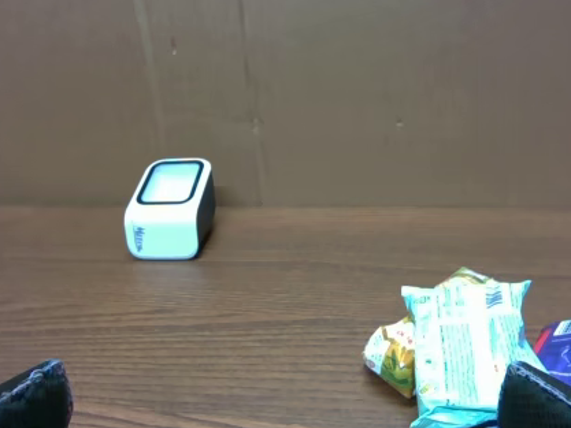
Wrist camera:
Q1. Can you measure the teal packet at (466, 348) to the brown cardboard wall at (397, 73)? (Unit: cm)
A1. 40.4 cm

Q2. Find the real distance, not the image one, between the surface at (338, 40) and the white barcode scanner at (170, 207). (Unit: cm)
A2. 29.8 cm

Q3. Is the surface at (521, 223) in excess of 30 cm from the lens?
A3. Yep

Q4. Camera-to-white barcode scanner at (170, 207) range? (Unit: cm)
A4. 52.5 cm

